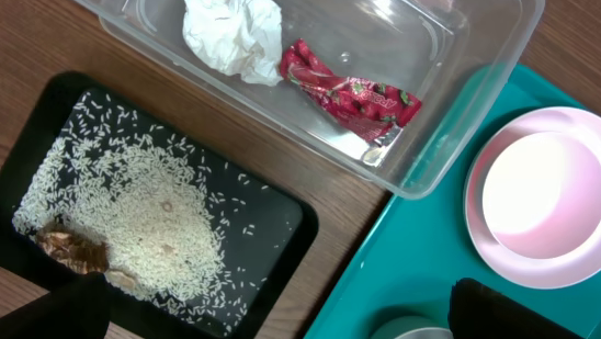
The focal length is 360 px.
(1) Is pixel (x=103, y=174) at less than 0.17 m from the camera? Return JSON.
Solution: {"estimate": false}
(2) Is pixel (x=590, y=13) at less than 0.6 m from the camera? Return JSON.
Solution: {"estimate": true}
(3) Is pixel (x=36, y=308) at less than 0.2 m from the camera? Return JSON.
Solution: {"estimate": true}
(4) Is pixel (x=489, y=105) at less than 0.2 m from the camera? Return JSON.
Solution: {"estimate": false}
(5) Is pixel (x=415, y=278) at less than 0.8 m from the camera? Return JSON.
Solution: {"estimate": true}
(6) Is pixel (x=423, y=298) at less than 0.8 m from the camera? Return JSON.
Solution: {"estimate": true}
